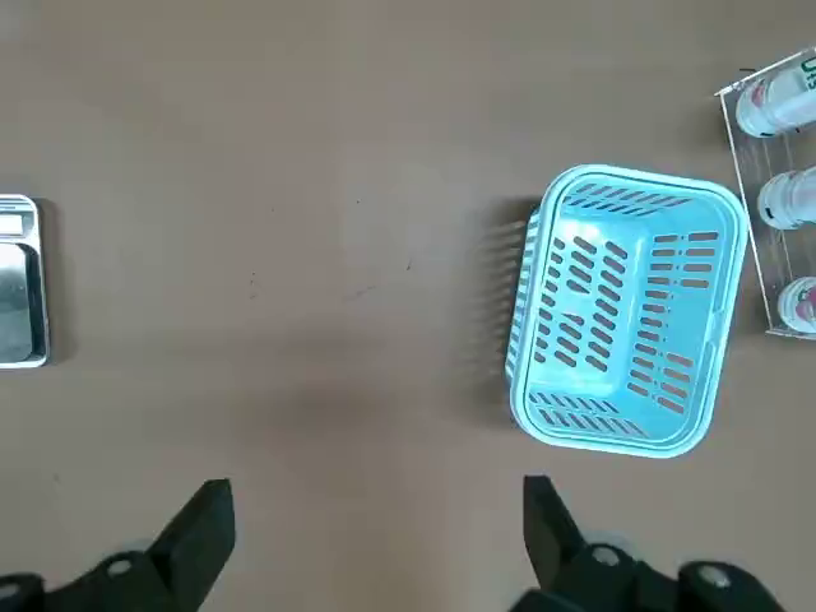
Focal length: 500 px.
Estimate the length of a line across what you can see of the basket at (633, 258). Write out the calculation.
True size: about 27.2 cm
Edges: (600, 449), (647, 173)
Size in the image = sqrt((647 - 600)^2 + (449 - 173)^2) = 280 px
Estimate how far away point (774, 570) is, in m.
0.658
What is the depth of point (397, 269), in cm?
61.4
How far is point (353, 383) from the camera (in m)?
0.623
